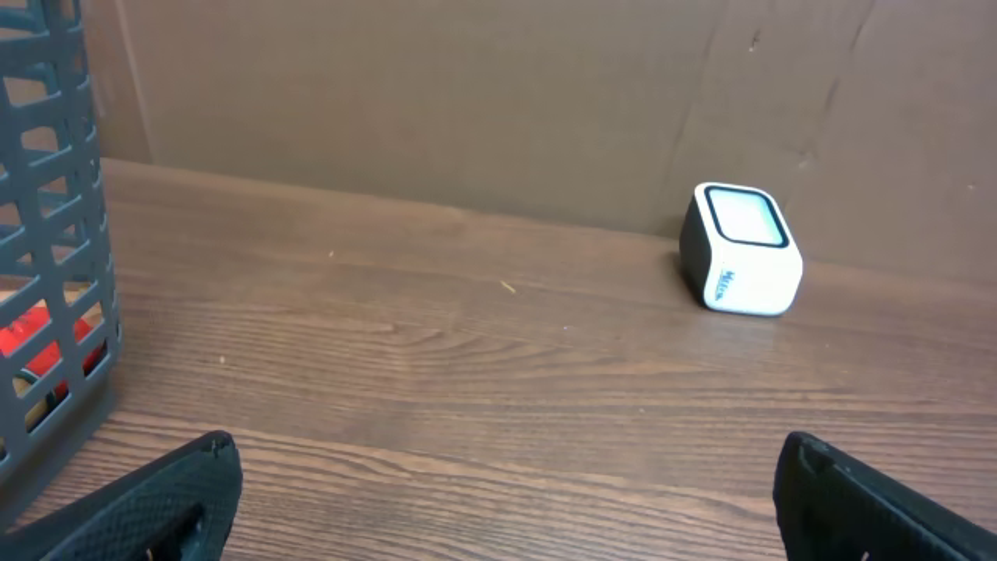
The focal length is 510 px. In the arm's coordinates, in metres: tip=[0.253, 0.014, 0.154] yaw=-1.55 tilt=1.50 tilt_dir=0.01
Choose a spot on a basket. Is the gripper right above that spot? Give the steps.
Basket: at (56, 264)
Going straight down, the gripper lands: below the image
Gap right in the image ≈ -0.181 m
Gap up in the image ≈ 0.119 m
Image right, in the arm's axes = (cos(yaw), sin(yaw)) = (cos(-1.55), sin(-1.55)) = (0.021, -1.000)
Image up, in the arm's axes = (-sin(yaw), cos(yaw)) = (1.000, 0.021)
Move = gap right × image right + gap up × image up = -0.181 × (0.021, -1.000) + 0.119 × (1.000, 0.021) = (0.115, 0.183) m
New position = tip + move = (0.253, 0.014) + (0.115, 0.183) = (0.368, 0.197) m
Length of the move = √(0.115² + 0.183²) = 0.216 m
Lined up (within 0.02 m)? 0.216 ≥ 0.02, so no
